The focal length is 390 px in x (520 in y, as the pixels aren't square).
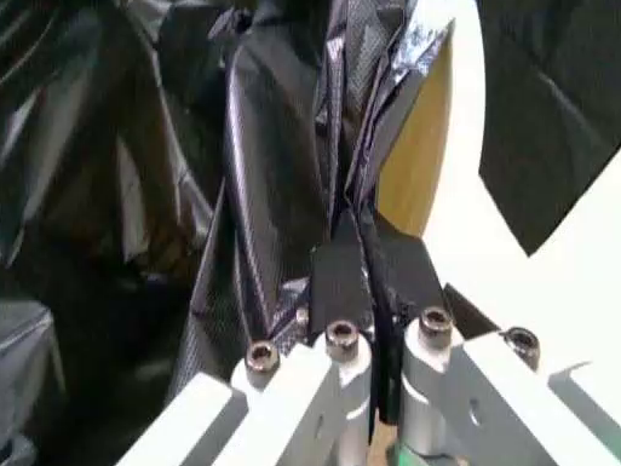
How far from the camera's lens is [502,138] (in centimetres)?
40.4

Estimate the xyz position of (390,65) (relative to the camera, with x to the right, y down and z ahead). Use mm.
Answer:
(25, -40, 122)

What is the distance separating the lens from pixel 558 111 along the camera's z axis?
0.35 metres

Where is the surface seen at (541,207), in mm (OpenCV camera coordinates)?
(227, -19, 377)

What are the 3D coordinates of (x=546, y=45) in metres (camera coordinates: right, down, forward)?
(0.210, -0.125, 0.339)

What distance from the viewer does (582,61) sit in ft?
1.04

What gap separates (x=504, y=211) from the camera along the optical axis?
0.42 m

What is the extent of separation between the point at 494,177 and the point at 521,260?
4.52 inches

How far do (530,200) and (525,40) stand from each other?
0.12m

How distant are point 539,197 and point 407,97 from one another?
32.2 centimetres

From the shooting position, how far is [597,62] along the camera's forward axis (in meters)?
0.31

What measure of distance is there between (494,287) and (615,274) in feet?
0.45

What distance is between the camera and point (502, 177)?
41.2 centimetres

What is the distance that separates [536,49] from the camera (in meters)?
0.35

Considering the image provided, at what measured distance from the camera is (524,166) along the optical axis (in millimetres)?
386

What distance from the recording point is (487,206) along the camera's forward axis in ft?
1.57
